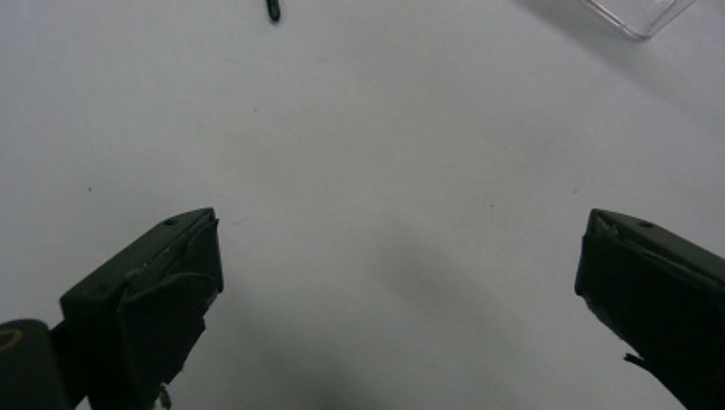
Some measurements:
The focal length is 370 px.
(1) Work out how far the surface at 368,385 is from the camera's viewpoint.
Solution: 0.147 metres
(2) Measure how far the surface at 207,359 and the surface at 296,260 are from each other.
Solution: 0.053 metres
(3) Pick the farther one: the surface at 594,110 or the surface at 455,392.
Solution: the surface at 594,110
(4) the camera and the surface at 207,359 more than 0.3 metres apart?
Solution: no
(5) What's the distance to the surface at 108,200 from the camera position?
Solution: 0.162 metres
